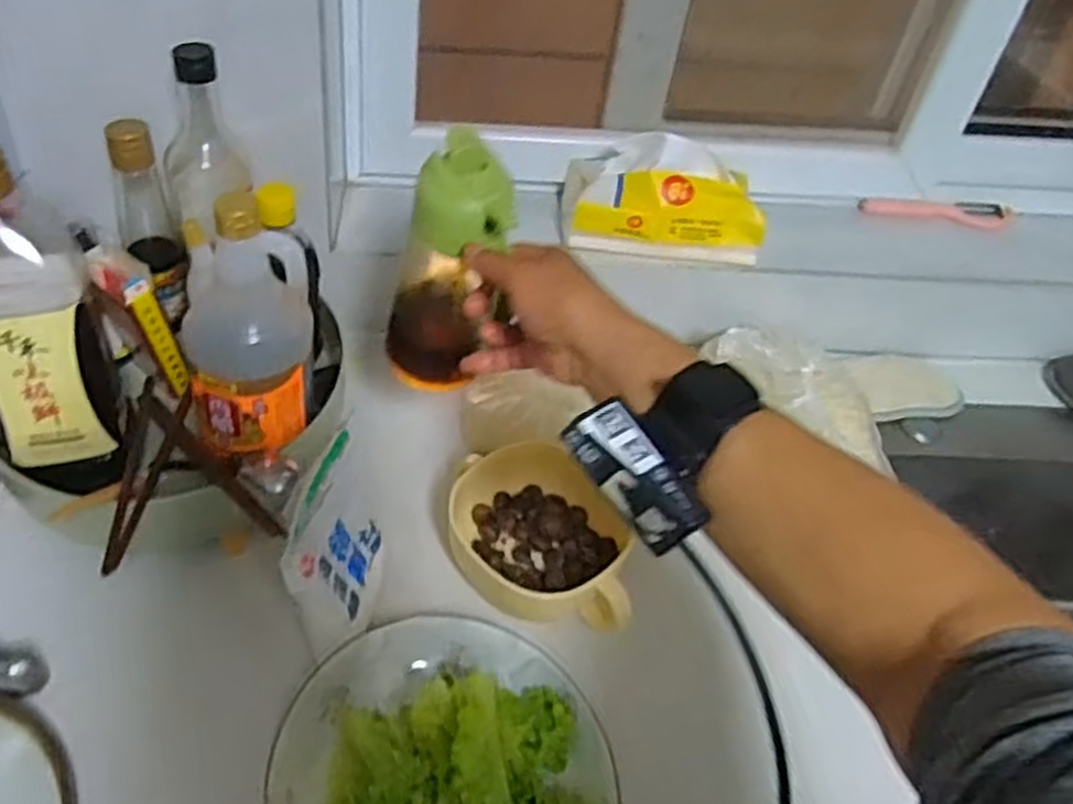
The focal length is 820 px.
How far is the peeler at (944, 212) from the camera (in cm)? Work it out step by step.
Edge pixels: (858, 210), (1013, 218)
Physical size ≈ 15.9 cm
Size in pixels = √((1013 - 858)² + (218 - 210)²) = 155 px
Depth = focal length × physical size / size in pixels = 820 × 15.9 / 155 = 84.1 cm
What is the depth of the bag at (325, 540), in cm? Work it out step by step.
Edge pixels: (333, 435), (333, 649)
Physical size ≈ 14.4 cm
Size in pixels = 649 - 435 = 214 px
Depth = focal length × physical size / size in pixels = 820 × 14.4 / 214 = 55.2 cm
